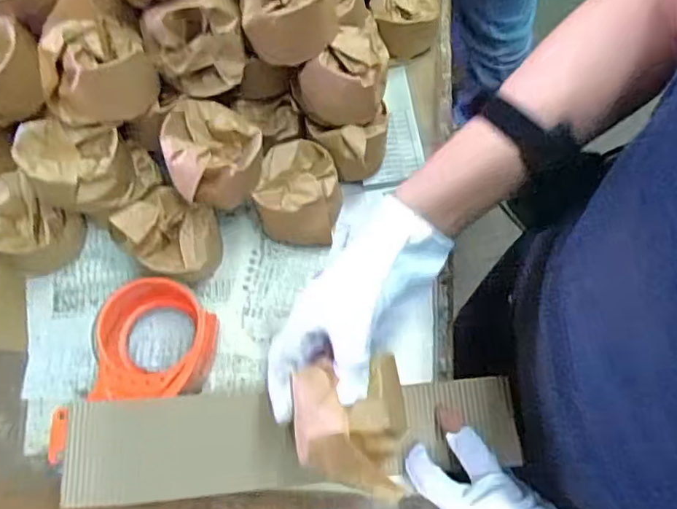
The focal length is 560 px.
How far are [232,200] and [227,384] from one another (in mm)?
156

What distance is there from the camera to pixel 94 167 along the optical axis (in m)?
0.44

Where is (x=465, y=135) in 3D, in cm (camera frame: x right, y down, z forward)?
(8.6, -8.0, 37.5)

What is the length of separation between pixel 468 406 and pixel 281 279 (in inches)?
7.73

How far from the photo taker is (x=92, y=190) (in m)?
0.45

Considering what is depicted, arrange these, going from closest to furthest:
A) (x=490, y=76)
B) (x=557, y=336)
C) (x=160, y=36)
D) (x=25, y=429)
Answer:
(x=557, y=336) < (x=160, y=36) < (x=25, y=429) < (x=490, y=76)

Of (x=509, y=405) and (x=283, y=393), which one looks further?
(x=509, y=405)

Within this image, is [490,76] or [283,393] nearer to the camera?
[283,393]

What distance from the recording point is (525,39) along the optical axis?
1.09 meters

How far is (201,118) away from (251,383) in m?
0.23

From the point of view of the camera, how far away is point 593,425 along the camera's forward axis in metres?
0.32

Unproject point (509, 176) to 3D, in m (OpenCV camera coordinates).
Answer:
(0.115, -0.052, 0.372)

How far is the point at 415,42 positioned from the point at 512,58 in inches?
25.17

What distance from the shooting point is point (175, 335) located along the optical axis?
1.613 feet

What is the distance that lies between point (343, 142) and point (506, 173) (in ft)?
0.56

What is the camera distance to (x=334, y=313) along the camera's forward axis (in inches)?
14.89

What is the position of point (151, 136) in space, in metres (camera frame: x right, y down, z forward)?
(-0.166, -0.105, 0.502)

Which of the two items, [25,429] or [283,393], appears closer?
[283,393]

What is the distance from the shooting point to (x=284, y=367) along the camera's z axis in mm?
393

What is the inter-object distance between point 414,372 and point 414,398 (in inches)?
0.86

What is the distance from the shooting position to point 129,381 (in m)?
0.42

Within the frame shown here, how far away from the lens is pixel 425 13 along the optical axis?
552 mm

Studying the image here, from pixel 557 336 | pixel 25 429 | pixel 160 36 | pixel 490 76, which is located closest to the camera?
pixel 557 336
